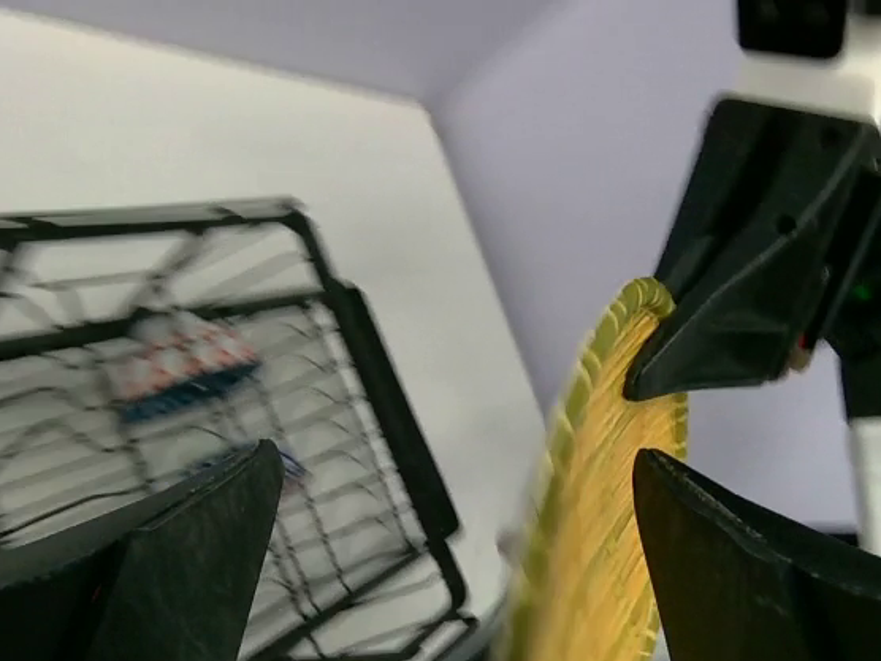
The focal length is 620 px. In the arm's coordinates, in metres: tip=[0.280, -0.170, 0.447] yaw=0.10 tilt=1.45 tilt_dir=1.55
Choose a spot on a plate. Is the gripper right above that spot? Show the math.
Plate: pixel (602, 555)
Going straight down, the gripper lands at: (21, 626)
Gap right in the image ≈ 0.079 m
Gap up in the image ≈ -0.007 m, ignoring height (the point only appears above the landing spot because of the viewpoint)
Image right, in the arm's axes = (cos(yaw), sin(yaw)) = (cos(0.10), sin(0.10)) = (0.995, 0.100)
Image up, in the arm's axes = (-sin(yaw), cos(yaw)) = (-0.100, 0.995)
Move = gap right × image right + gap up × image up = 0.079 × (0.995, 0.100) + (-0.007) × (-0.100, 0.995) = (0.079, 0.001) m
New position = tip + move = (0.280, -0.170) + (0.079, 0.001) = (0.359, -0.169) m
Distance to move = √(0.079² + 0.001²) = 0.079 m
Lined up (within 0.02 m)? 0.079 ≥ 0.02, so no
